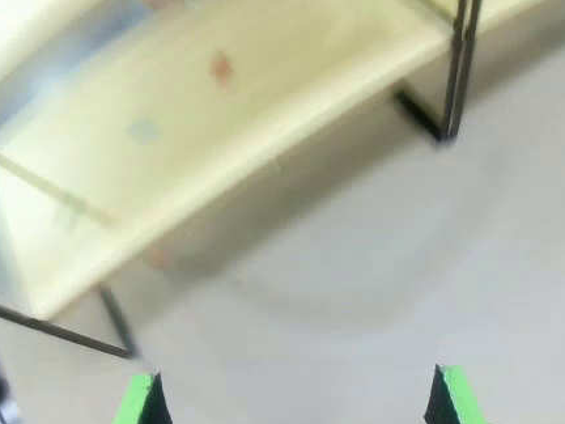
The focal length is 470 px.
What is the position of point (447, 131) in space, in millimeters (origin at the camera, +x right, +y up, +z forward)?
(171, 86, 469)

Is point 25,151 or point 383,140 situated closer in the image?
point 25,151

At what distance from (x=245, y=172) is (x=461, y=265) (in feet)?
0.787

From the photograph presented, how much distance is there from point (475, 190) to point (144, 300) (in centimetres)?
37.0

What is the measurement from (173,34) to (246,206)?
7.74 inches

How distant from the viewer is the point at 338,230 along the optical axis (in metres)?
0.479

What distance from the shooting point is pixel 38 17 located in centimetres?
17.2

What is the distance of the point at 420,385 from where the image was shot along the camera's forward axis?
0.409m

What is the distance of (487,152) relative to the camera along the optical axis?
0.478m

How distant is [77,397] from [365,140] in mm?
428

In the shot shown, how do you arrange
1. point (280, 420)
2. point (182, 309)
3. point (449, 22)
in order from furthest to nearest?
1. point (182, 309)
2. point (280, 420)
3. point (449, 22)

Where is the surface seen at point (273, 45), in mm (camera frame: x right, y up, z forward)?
(-7, 138, 377)

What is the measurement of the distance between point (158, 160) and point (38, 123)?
5.97 inches

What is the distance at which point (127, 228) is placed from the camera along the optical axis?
342 millimetres

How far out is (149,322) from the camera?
0.484 metres

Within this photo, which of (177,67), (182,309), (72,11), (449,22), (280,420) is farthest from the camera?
(182,309)

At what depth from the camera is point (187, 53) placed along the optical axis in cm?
39.4

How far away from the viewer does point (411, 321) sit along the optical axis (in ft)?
1.419

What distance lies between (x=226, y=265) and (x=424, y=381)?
231 millimetres

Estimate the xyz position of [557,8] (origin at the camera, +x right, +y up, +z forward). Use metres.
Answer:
(0.370, 0.287, 0.532)

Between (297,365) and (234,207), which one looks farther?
(234,207)

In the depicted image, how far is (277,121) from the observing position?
34.7 centimetres
